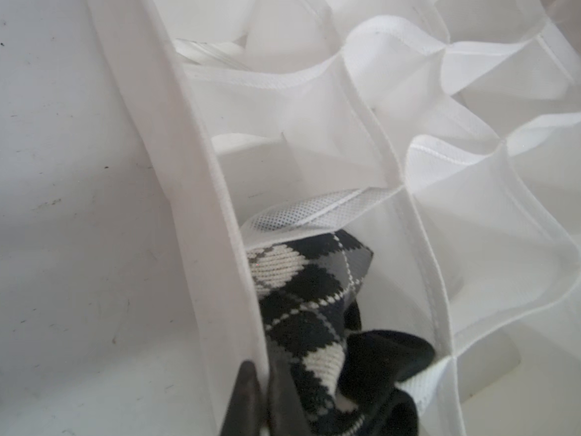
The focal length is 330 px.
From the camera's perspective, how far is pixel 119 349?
0.166 meters

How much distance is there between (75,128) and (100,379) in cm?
12.6

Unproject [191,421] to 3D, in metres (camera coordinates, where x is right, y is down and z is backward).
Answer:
(-0.050, 0.093, -0.171)

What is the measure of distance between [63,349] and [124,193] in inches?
3.05

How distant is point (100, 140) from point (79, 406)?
0.418ft

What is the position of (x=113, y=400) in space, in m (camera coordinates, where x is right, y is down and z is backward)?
(-0.086, 0.081, -0.162)

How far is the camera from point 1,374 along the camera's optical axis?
0.490 ft

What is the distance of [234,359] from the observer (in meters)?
0.106

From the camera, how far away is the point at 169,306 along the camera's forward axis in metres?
0.177

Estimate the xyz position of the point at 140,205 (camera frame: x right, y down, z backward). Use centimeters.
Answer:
(-8.5, -0.7, -18.2)

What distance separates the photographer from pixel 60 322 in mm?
160

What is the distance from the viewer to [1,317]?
0.502 ft

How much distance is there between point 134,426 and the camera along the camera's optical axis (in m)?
0.162

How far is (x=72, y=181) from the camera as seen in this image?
0.173 metres

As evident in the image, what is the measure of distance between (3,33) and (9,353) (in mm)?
168

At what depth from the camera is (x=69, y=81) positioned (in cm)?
18.3
